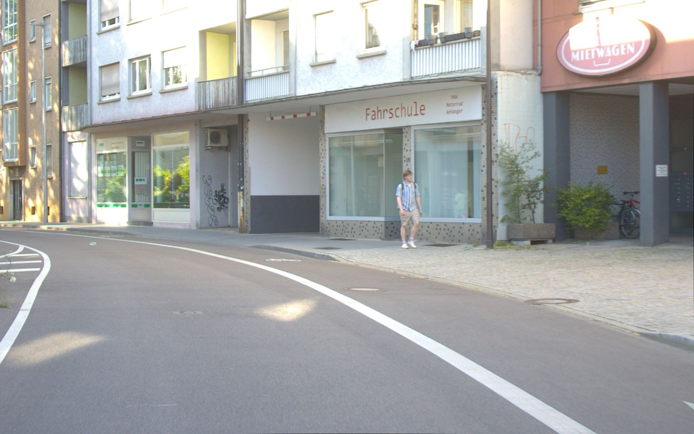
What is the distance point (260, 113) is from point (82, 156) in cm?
1666

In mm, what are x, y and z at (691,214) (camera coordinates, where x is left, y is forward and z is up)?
(-8948, 31940, -44)

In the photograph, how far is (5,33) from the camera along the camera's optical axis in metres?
61.7

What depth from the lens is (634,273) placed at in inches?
839

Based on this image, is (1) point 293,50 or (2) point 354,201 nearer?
(2) point 354,201

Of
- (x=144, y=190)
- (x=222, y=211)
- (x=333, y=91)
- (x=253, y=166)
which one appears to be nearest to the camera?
(x=333, y=91)

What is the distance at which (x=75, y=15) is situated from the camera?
53447 millimetres

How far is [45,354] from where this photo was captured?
38.5 ft

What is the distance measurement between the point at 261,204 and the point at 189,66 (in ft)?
29.7

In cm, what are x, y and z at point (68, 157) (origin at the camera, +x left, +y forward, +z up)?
(1217, 5448, 241)

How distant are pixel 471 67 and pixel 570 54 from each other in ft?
8.34

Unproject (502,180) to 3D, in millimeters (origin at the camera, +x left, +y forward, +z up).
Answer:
(-3641, 28611, 743)

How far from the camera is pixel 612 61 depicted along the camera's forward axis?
2744cm

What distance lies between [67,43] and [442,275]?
35.6 metres

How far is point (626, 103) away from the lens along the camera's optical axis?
101 feet

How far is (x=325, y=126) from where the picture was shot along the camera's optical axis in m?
40.4

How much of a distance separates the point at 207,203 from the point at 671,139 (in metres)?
19.9

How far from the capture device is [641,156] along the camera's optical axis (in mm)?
31088

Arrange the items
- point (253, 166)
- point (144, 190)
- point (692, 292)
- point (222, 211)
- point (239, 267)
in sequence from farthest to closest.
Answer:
point (144, 190) > point (222, 211) > point (253, 166) > point (239, 267) > point (692, 292)

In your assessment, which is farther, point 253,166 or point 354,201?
point 253,166

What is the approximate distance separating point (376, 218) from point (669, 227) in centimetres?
930

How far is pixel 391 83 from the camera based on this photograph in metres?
30.6

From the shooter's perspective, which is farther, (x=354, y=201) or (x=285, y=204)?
(x=285, y=204)
